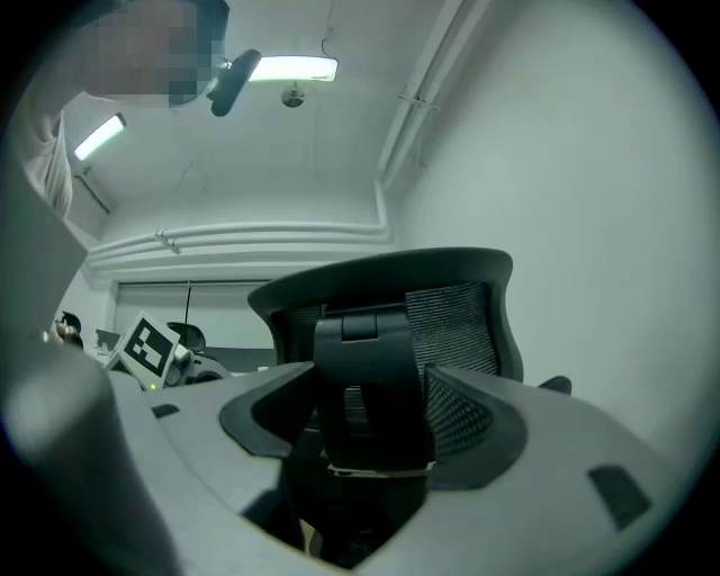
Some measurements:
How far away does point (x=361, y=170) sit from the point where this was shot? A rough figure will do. 7 feet.
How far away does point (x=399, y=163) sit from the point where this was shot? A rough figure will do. 6 feet.
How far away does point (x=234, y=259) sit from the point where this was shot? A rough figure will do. 5 feet.
